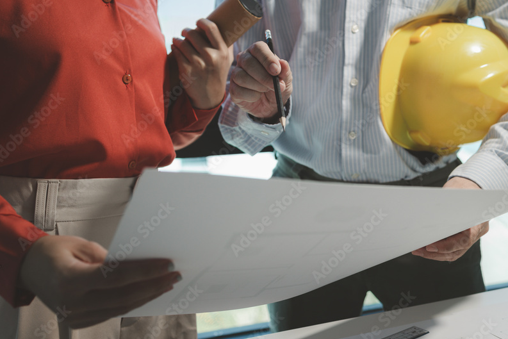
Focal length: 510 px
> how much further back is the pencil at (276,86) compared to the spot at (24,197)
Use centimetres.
about 9.4 centimeters
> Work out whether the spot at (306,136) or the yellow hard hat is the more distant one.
the spot at (306,136)
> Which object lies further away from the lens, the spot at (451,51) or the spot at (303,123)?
the spot at (303,123)
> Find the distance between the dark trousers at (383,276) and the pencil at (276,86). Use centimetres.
about 42.7 centimeters
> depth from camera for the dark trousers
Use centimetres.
about 92.2 centimeters
